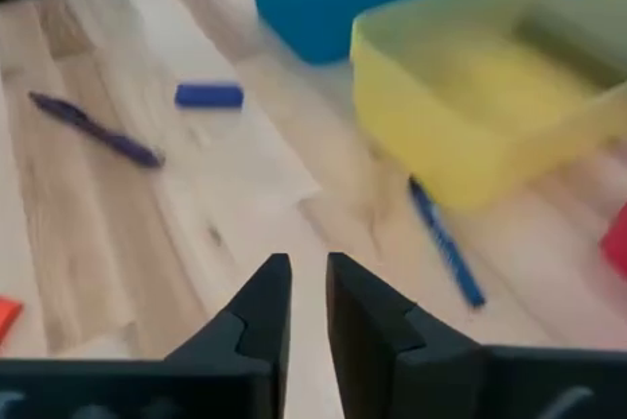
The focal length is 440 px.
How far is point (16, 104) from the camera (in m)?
0.348
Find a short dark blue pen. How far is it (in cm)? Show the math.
Location: (446, 244)
Edges: (411, 179), (479, 306)
Size in pixels = √((479 − 411)² + (306 − 179)²) = 144 px
Real size ≈ 8.8 cm
Depth = focal length × real size ÷ size in pixels = 440 × 8.8 ÷ 144 = 26.9 cm
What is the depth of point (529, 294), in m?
0.232
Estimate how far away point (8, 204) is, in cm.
28.6
